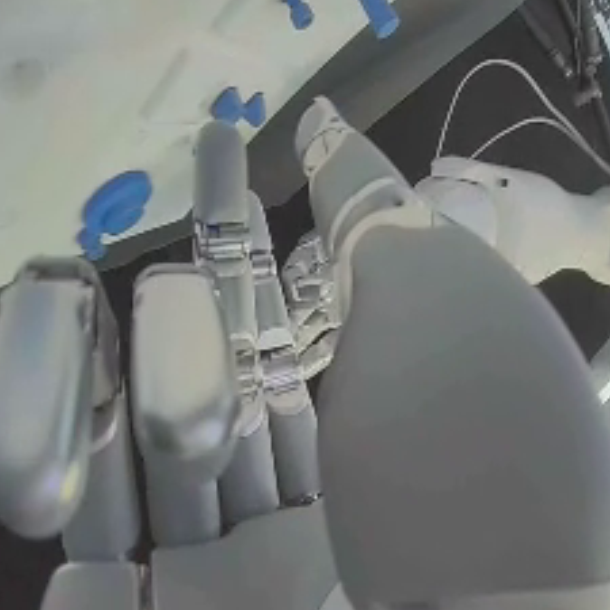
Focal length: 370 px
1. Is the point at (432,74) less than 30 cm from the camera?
no
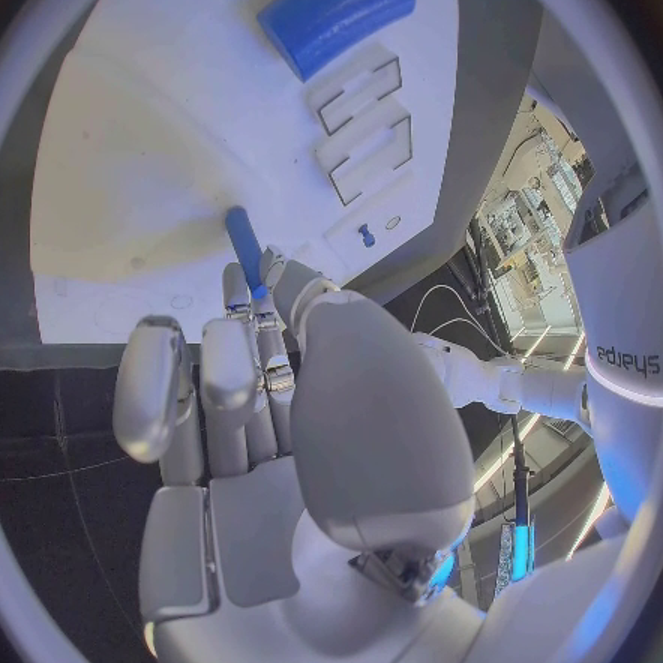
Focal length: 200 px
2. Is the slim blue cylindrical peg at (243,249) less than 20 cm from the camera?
yes
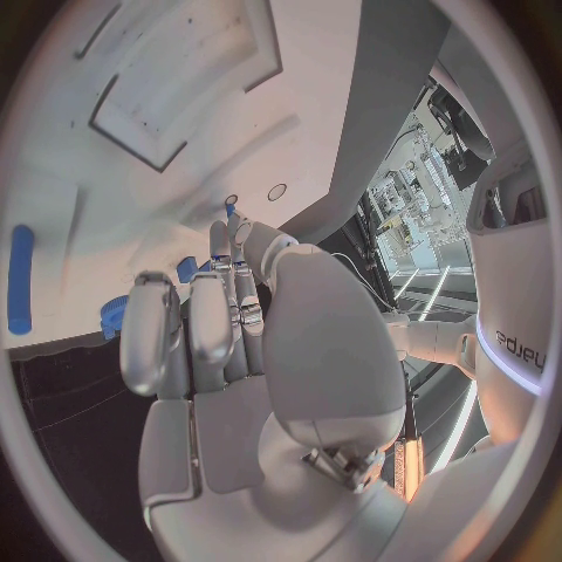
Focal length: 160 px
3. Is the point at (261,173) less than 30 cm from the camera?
yes
